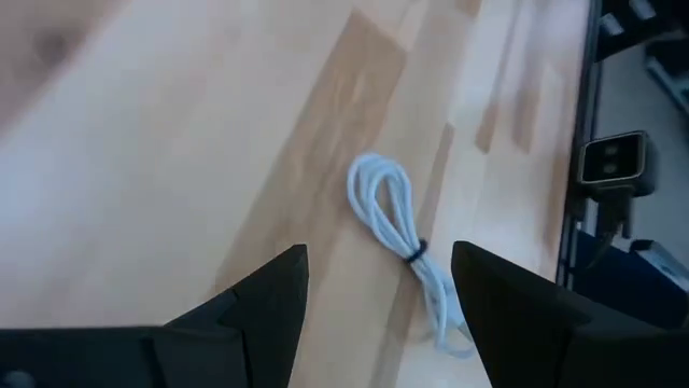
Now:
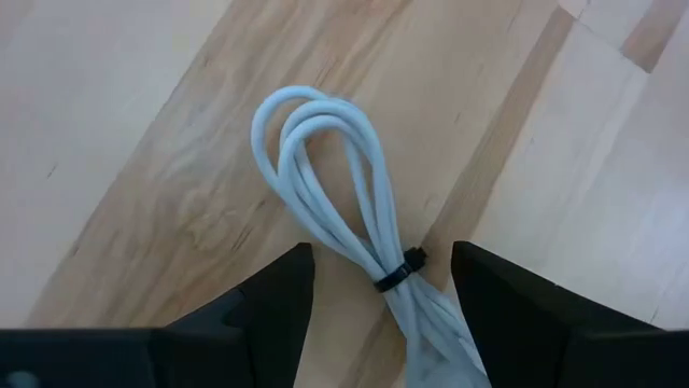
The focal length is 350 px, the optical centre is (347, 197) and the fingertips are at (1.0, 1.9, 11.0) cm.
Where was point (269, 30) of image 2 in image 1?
[317, 137]
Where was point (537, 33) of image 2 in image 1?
[440, 137]
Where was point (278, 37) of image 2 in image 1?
[320, 144]
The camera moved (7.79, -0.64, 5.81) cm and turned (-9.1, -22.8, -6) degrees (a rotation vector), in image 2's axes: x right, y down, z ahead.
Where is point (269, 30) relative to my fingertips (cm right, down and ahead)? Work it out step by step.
Match in image 1: (317, 137)
Lens distortion: small
With the camera's turn undone = (317, 137) rotated by (9.1, 22.8, 6) degrees = (472, 77)
Shift in x = 472 − 269 = 203 px
Pixels from centre = 472 − 347 = 125 px
Depth = (focal length × move right − pixels from centre × move ahead) / shift = (350 × 7.79 − 125 × 5.81) / 203 = (2726.5 − 726.25) / 203 = 2000.25 / 203 = 9.9 cm
Right of the camera = (x − centre x) × depth / focal length = (269 − 347) × 9.9 / 350 = -2.2 cm
Down from the camera = (y − centre y) × depth / focal length = (30 − 197) × 9.9 / 350 = -4.7 cm
Offset = (right, down, depth) − fingertips = (-2.2, -4.7, 9.9) − (1.0, 1.9, 11.0) = (-3.2, -6.6, -1.1) cm
Between the fingers? no
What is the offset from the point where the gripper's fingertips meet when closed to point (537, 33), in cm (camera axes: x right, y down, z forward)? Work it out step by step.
Match in image 1: (440, 137)
Lens distortion: small
With the camera's turn undone = (440, 137) rotated by (9.1, 22.8, 6) degrees = (638, 77)
Shift in x = 638 − 537 = 101 px
Pixels from centre = 638 − 347 = 291 px
Depth = (focal length × move right − pixels from centre × move ahead) / shift = (350 × 7.79 − 291 × 5.81) / 101 = (2726.5 − 1690.71) / 101 = 1035.79 / 101 = 10.3 cm
Right of the camera = (x − centre x) × depth / focal length = (537 − 347) × 10.3 / 350 = 5.6 cm
Down from the camera = (y − centre y) × depth / focal length = (33 − 197) × 10.3 / 350 = -4.8 cm
Offset = (right, down, depth) − fingertips = (5.6, -4.8, 10.3) − (1.0, 1.9, 11.0) = (4.6, -6.7, -0.7) cm
Between the fingers? no
